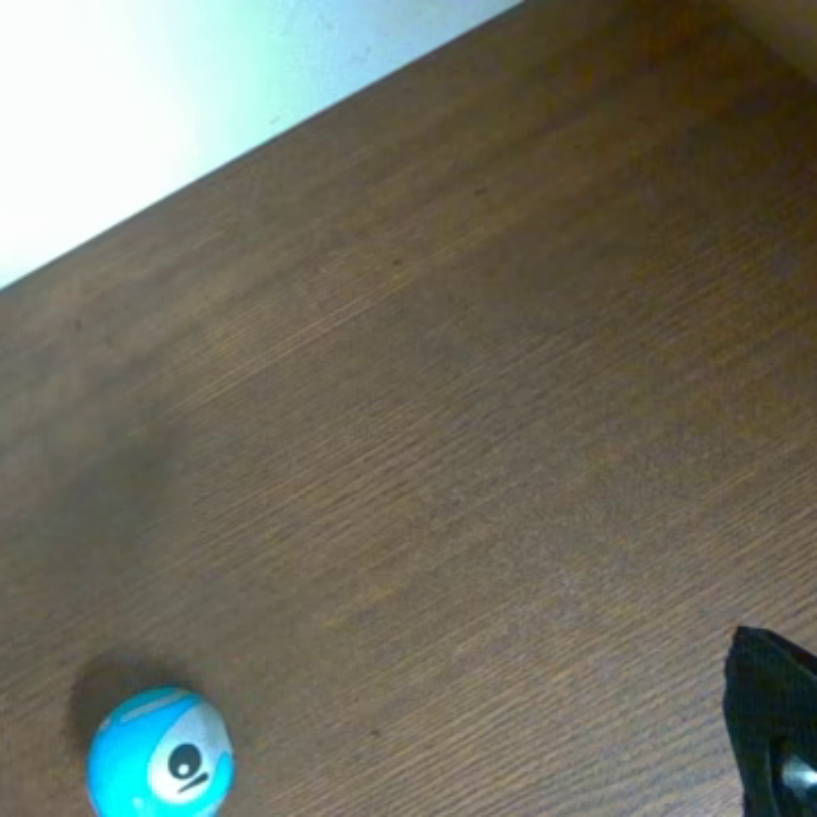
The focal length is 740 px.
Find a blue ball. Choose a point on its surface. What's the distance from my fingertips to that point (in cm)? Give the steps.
Where the fingertips would meet: at (330, 676), depth ≈ 9.5 cm
Blue ball: at (159, 768), depth ≈ 28.0 cm
Ahead = object depth − fingertip depth = 28.0 − 9.5 = 18.5 cm
Right of the fingertips ≈ -6.5 cm
Down from the fingertips ≈ 10.4 cm
Straight-line distance = √(ahead² + right² + down²) = √(18.5² + (-6.5)² + 10.4²) = 22.2 cm
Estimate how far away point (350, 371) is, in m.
0.400
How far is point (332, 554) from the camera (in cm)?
36.0
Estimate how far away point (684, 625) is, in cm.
32.0
